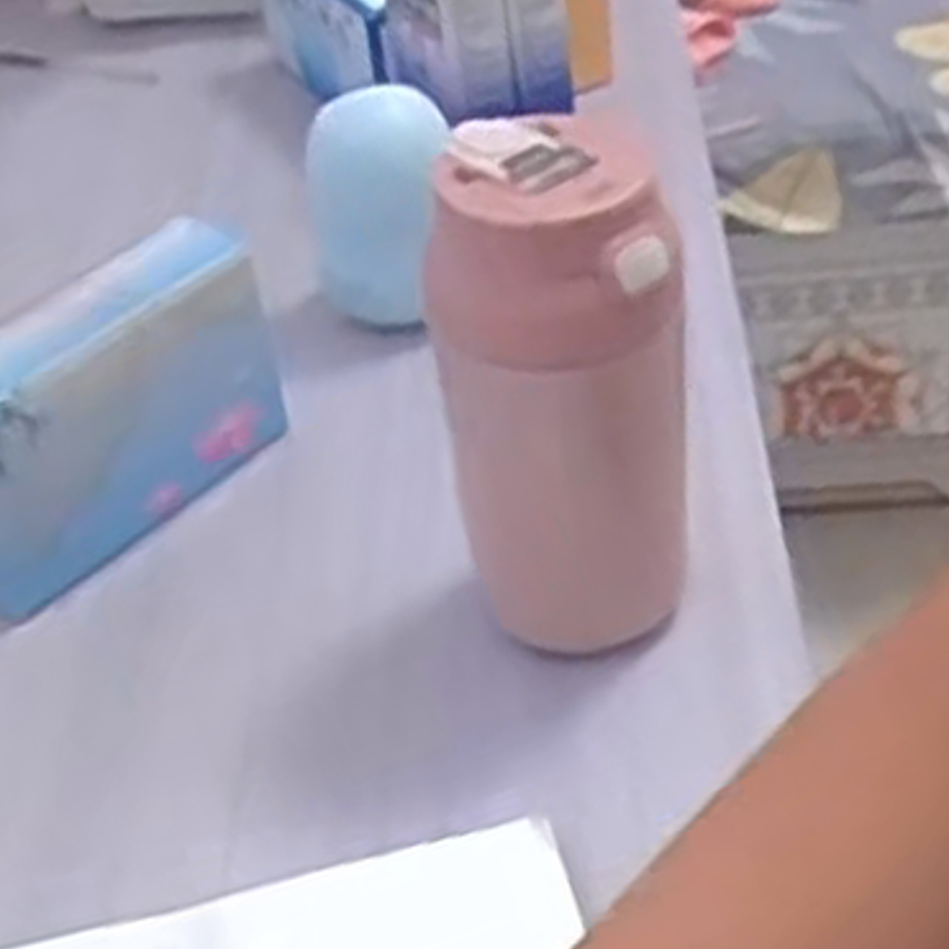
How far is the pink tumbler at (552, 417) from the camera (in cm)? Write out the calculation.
Edge pixels: (555, 114), (552, 655)
Real size ≈ 17.4 cm
Size in the image = sqrt((555 - 552)^2 + (655 - 114)^2) = 541 px
Focal length ≈ 1850 px
Distance = focal length * real size / size in the image = 1850 * 17.4 / 541 = 59.5 cm
